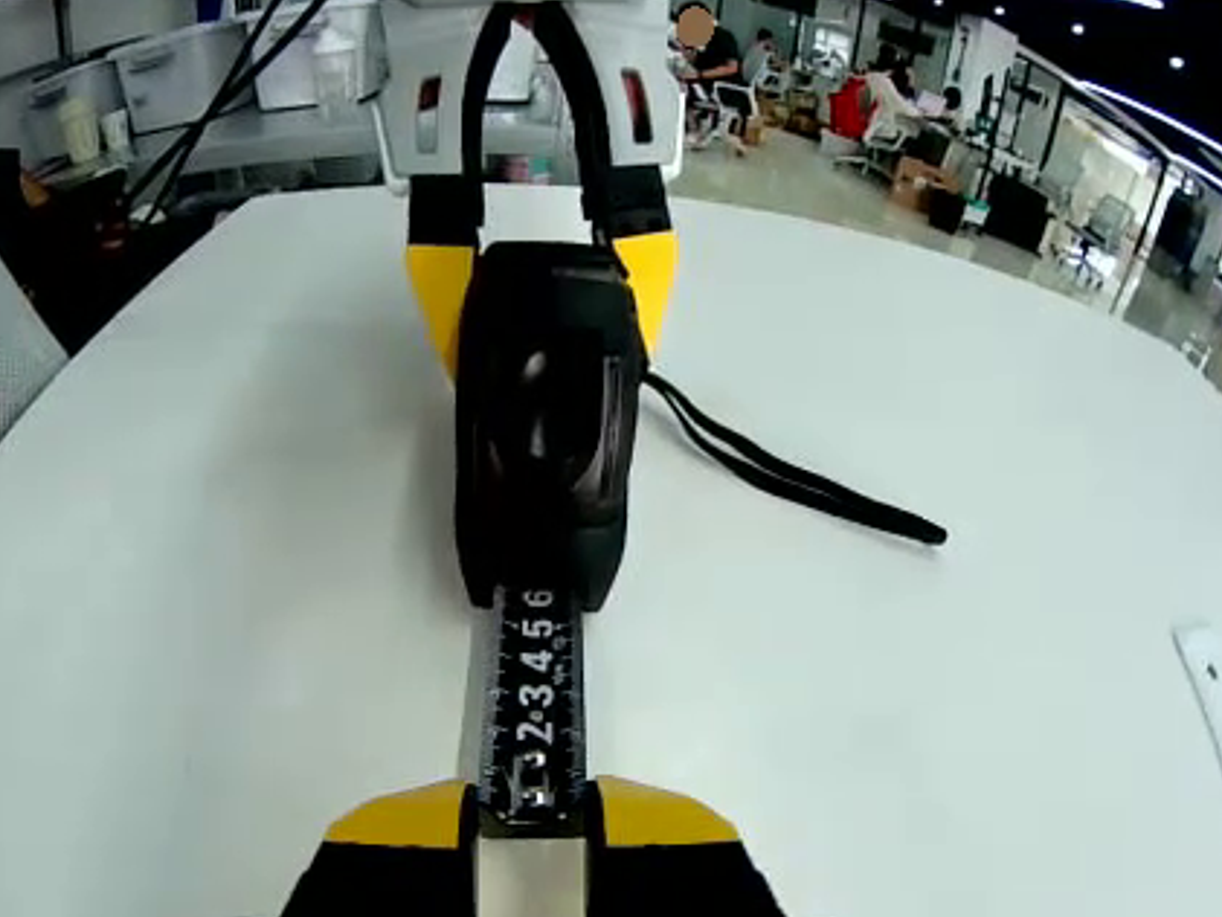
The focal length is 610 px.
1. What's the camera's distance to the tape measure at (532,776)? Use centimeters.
11.9 cm
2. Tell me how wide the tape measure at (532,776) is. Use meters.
0.021 m
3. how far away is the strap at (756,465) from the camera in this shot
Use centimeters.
22.3 cm
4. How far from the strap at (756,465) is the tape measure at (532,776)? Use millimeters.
151 mm
